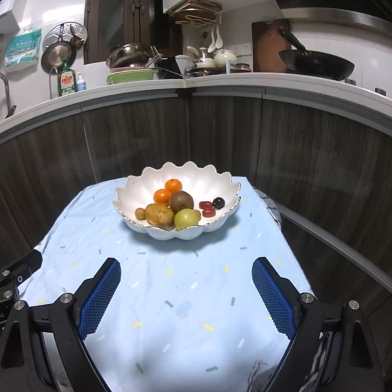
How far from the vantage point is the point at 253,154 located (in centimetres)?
56.5

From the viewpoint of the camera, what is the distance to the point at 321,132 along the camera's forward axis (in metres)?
0.36

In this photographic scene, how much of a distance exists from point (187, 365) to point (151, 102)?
30.60 inches

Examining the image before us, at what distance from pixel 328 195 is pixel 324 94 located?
0.813ft

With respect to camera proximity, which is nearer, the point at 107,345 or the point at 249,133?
the point at 107,345

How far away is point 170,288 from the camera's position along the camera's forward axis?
0.856 ft

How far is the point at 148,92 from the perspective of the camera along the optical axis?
0.62 meters

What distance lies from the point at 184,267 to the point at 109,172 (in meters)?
0.54

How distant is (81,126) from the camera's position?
1.741 ft

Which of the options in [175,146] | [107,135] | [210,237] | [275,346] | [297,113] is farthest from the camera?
[175,146]

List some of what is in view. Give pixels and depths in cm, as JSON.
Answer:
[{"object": "bowl", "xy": [135, 187], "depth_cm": 46.6}]

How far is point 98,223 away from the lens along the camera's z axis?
0.40m

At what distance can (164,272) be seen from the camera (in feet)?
0.95

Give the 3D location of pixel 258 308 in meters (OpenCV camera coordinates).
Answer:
(0.093, 0.160, 0.221)

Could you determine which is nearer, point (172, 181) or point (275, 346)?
point (275, 346)

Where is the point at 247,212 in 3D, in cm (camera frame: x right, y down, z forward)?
(12.1, 3.8, 42.6)

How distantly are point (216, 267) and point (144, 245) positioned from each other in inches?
5.75

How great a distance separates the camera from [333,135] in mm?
333
